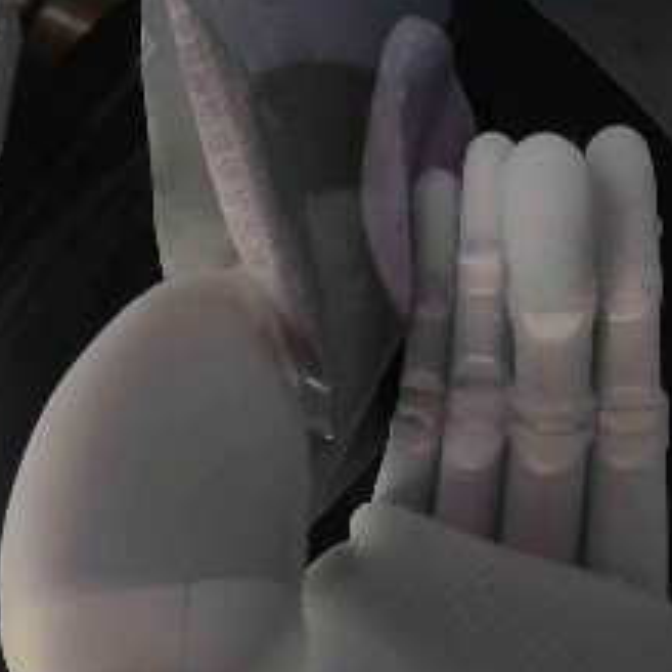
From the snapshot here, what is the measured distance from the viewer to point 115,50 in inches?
37.75

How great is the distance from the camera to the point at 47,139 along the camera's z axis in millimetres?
1026

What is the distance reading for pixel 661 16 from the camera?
0.17m

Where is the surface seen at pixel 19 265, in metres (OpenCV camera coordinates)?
(-1.012, -0.171, 1.100)

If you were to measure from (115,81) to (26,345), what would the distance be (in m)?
0.66

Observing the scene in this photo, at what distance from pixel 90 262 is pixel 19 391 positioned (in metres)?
0.37

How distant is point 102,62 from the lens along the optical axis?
96.5 cm

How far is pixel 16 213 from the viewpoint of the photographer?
3.667ft

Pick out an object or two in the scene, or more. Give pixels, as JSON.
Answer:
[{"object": "packet", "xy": [259, 84]}]

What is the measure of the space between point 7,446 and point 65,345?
0.33m

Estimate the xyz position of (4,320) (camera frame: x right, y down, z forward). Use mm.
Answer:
(-1045, -29, 1071)

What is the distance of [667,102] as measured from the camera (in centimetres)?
20.2

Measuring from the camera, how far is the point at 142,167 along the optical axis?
0.95 m

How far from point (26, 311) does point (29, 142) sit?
40.3cm

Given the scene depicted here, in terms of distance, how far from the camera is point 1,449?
3.076 ft
